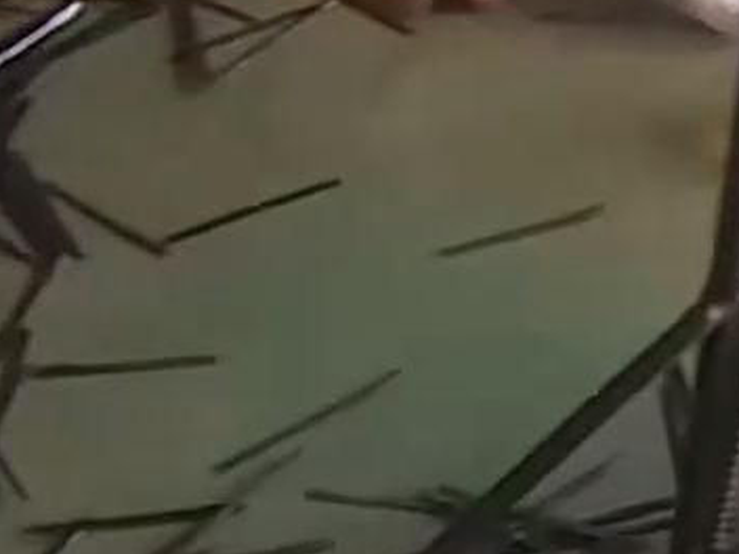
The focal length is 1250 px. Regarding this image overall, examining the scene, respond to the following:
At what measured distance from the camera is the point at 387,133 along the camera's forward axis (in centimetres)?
74.2

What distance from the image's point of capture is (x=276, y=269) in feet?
2.28

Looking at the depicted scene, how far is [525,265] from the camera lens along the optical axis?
681mm

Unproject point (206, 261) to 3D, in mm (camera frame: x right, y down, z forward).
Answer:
(-85, -9, 691)

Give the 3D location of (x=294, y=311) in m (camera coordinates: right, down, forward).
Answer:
(-0.038, 0.018, 0.691)

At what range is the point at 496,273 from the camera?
68.8 cm

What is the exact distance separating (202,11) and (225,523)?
350 mm

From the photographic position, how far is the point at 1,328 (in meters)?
0.66

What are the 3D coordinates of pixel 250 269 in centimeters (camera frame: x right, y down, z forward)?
(-6.2, -0.5, 69.3)

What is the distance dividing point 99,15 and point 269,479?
1.157 ft

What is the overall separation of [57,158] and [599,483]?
353 mm

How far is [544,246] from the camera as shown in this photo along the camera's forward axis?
2.221 ft

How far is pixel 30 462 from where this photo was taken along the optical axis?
59.9cm

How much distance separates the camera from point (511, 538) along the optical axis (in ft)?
1.81

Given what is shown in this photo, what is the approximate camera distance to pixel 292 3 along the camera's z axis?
78.8cm
